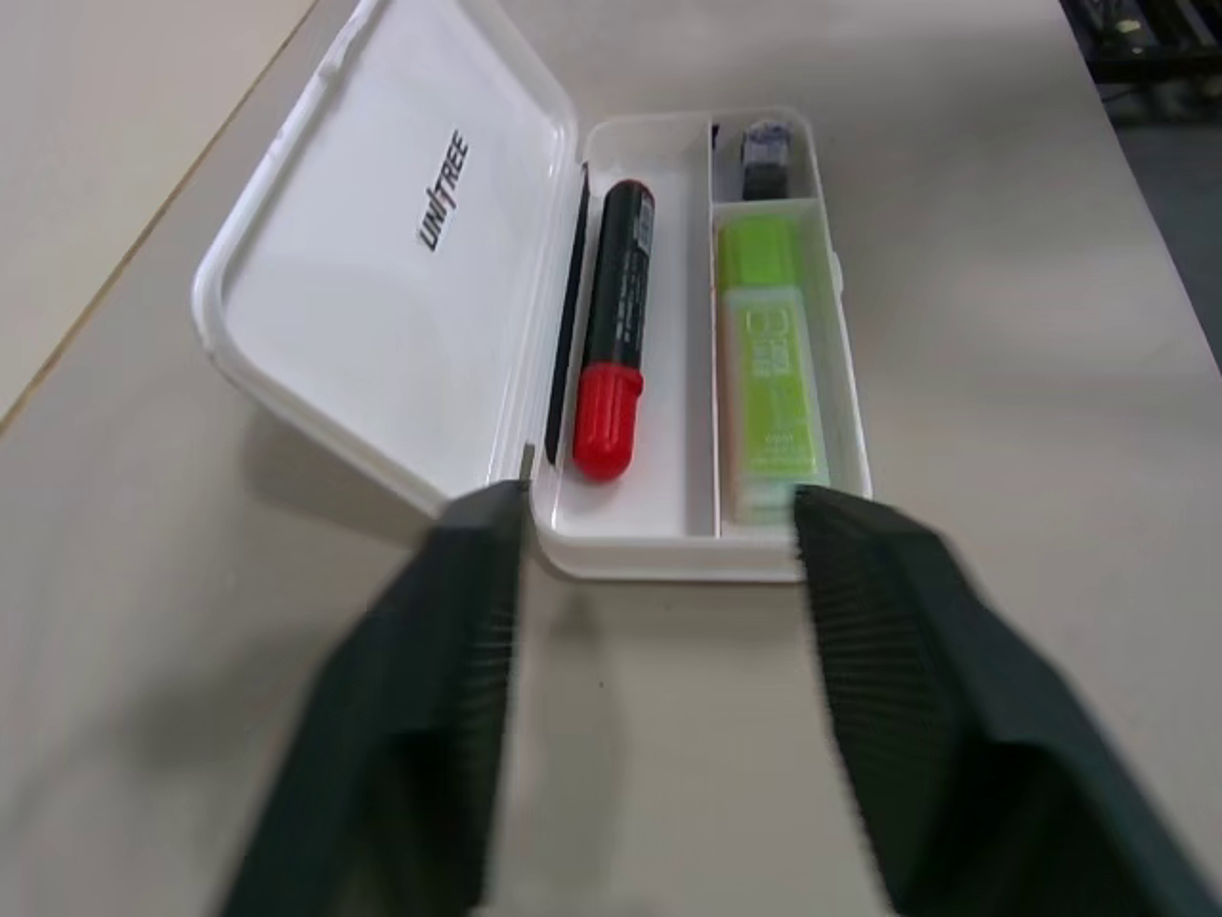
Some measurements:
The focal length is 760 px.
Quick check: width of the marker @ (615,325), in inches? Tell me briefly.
A grasp on the marker @ (615,325) requires a jaw opening of about 0.6 inches.
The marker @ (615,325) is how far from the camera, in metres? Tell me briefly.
The marker @ (615,325) sits 0.215 metres from the camera.
